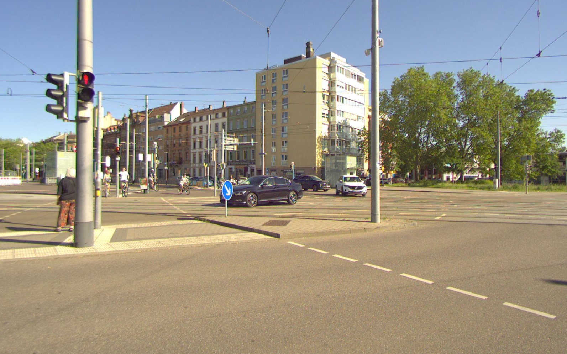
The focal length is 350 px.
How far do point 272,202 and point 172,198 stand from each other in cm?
575

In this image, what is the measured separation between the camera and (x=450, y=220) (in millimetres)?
11150

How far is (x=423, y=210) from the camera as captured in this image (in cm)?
1433

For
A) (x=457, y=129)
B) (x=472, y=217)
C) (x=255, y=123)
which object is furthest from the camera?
(x=255, y=123)

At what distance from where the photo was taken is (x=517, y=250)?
725cm

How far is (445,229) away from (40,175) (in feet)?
205

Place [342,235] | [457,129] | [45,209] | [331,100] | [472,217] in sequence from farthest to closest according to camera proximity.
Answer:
[331,100]
[457,129]
[45,209]
[472,217]
[342,235]

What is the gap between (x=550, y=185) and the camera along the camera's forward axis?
47134 mm

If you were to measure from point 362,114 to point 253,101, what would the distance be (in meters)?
23.5

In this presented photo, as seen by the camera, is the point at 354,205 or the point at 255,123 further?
the point at 255,123

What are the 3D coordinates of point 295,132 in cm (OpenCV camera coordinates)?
(233, -823, 6675)

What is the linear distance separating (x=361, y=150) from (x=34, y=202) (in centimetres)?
6622

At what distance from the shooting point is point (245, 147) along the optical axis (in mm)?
75845

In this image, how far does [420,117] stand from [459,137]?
25.8 feet

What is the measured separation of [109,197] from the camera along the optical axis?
19471mm

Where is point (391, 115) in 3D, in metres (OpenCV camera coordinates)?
(19.53, -10.66, 64.05)

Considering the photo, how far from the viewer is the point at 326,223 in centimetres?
916

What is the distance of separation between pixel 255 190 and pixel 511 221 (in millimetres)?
9895

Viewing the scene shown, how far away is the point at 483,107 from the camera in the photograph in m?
56.9

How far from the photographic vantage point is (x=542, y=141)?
61.1m

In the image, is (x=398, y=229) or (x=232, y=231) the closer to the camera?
(x=232, y=231)

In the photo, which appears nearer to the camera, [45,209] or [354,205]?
[45,209]

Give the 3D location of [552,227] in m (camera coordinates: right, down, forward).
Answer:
(7.59, 1.38, 10.16)
